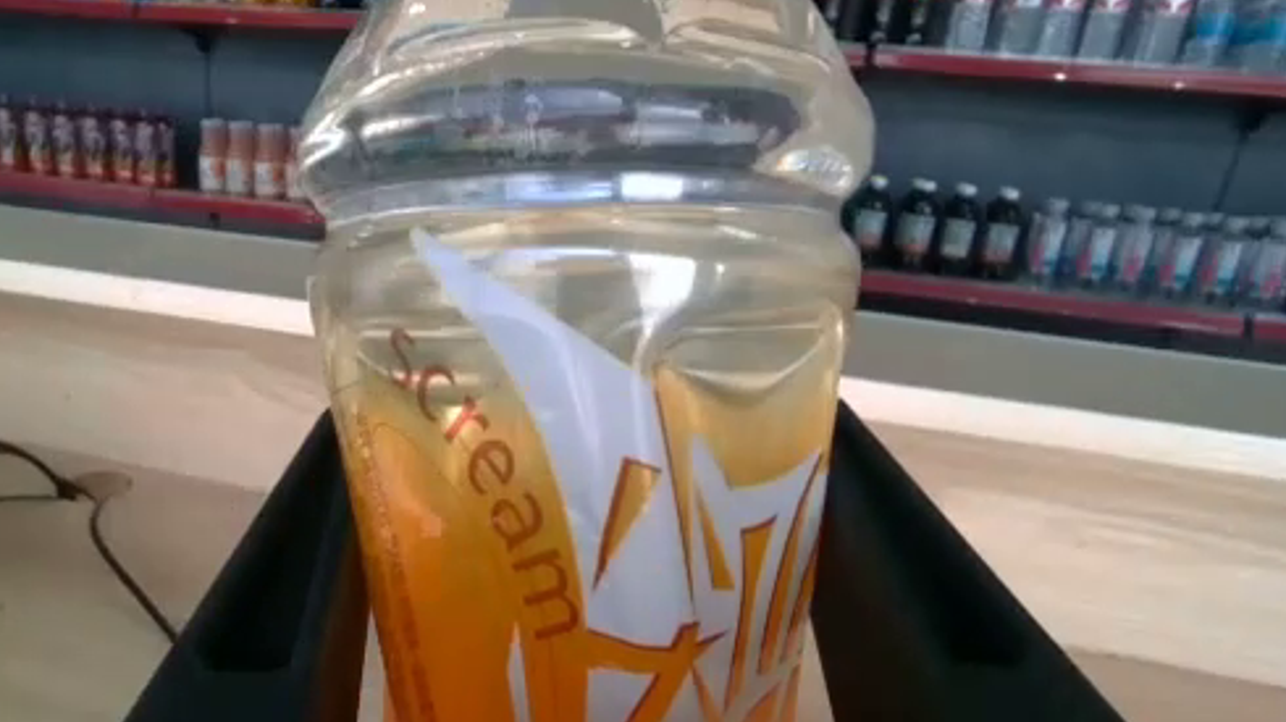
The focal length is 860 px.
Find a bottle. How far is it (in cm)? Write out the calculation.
Location: (919, 208)
Edges: (910, 269), (922, 181)
Apparent span = √((922 − 910)² + (269 − 181)²) = 89 px
Physical span ≈ 17.3 cm
Distance = focal length × physical span / apparent span = 860 × 17.3 / 89 = 167.2 cm
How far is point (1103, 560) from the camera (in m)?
0.466
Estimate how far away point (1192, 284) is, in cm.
156.1
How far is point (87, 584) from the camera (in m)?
0.483
